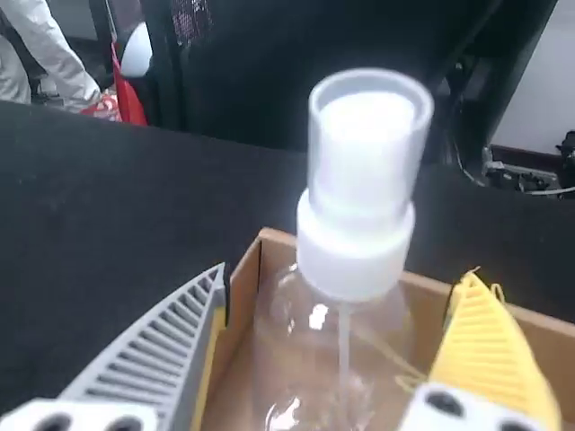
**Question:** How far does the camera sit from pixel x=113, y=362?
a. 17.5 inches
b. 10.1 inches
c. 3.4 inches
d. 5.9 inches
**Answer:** c

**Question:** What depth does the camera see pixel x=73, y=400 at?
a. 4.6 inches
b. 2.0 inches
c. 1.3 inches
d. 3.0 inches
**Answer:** d

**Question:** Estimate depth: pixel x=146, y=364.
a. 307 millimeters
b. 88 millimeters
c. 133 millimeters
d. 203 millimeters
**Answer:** b

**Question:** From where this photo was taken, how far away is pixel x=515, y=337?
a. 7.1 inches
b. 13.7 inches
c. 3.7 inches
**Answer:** c

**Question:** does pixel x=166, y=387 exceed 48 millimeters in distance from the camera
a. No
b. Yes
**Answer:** b

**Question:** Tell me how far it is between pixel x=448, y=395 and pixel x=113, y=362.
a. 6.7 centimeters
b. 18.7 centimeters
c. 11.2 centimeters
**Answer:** a

